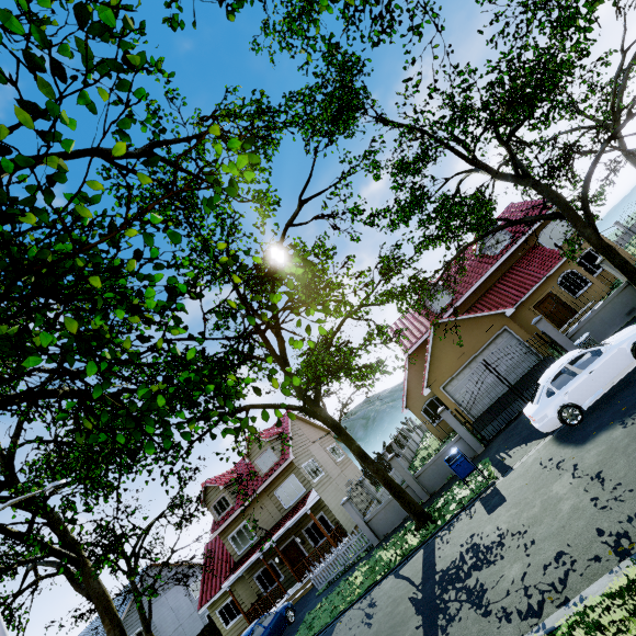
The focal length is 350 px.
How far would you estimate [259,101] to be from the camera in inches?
405

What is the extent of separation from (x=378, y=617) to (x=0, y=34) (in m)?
13.7

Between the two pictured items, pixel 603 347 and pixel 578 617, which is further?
pixel 603 347

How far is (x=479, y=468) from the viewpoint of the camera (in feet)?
44.9

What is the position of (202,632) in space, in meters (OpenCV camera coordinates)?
(-9.24, 25.26, 28.25)

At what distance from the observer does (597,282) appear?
21408 mm

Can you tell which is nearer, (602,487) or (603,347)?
(602,487)

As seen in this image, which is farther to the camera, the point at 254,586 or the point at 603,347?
the point at 254,586

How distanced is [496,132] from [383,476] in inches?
568

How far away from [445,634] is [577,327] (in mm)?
13083

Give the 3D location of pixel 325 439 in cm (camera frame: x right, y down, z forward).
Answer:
(66, 1027, 2956)

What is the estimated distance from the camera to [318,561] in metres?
22.1

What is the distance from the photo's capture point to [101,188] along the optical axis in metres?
2.86

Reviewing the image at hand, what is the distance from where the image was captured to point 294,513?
21.3 metres

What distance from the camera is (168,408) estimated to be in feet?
36.7

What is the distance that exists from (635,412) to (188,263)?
1108 centimetres

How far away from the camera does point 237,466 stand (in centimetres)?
2906

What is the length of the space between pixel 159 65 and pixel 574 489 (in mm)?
11335

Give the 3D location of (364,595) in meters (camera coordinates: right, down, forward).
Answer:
(1.74, 10.24, 12.75)

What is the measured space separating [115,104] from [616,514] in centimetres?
1034

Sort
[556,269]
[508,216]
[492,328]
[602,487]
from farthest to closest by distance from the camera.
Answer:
[508,216]
[556,269]
[492,328]
[602,487]

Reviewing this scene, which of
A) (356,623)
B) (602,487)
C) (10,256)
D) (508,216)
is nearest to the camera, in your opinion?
(10,256)

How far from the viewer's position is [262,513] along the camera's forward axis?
23.9 meters
